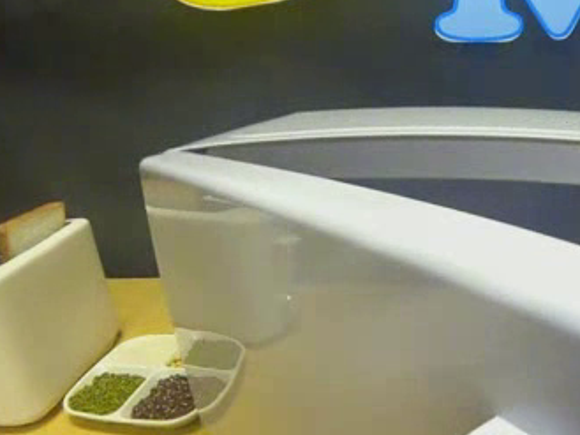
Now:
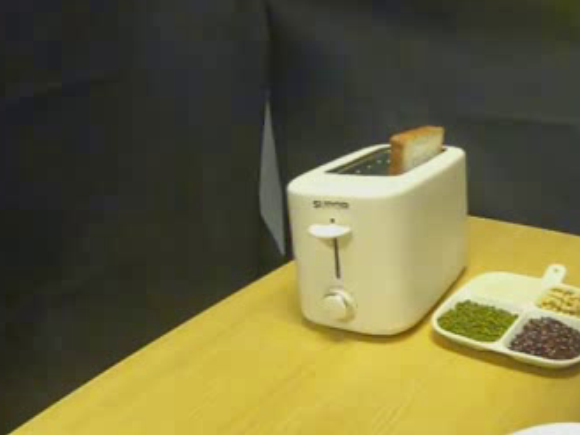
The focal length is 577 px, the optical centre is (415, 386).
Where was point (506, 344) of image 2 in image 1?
[126, 412]
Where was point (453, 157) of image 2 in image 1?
[73, 230]
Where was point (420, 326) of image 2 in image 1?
[57, 409]
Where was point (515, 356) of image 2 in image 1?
[134, 423]
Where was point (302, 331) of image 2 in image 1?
out of view
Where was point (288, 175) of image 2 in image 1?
out of view
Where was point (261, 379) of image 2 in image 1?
out of view
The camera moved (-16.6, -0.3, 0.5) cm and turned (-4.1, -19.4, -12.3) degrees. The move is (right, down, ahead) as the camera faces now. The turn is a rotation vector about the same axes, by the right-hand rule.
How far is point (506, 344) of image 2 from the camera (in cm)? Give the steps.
In image 1: (126, 412)
Lens distortion: too large to triangulate
Depth by eye ≈ 53.5 cm
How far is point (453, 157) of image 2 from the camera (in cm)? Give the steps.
In image 1: (73, 230)
Lens distortion: too large to triangulate
Depth by eye ≈ 57.6 cm
